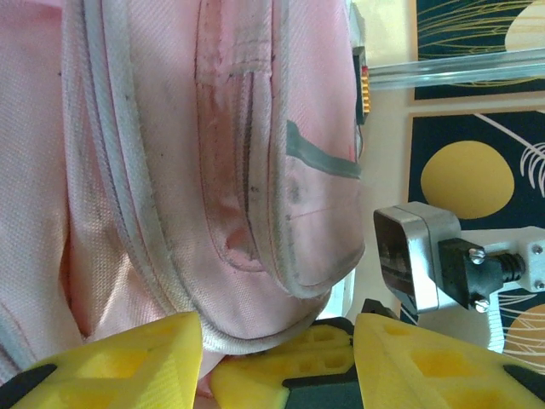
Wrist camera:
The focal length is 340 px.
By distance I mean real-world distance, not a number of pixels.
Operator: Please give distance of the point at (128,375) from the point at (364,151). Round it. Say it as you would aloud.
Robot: thirty-two inches
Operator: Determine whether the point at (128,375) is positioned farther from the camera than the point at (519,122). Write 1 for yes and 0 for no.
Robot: 0
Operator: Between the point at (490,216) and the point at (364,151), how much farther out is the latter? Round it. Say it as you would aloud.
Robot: five inches
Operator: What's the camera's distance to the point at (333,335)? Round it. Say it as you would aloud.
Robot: seven inches
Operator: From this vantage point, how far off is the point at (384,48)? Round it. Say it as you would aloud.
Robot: thirty inches
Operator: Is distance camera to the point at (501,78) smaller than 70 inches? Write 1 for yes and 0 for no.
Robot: 1
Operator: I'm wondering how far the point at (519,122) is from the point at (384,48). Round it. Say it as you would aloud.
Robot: thirteen inches
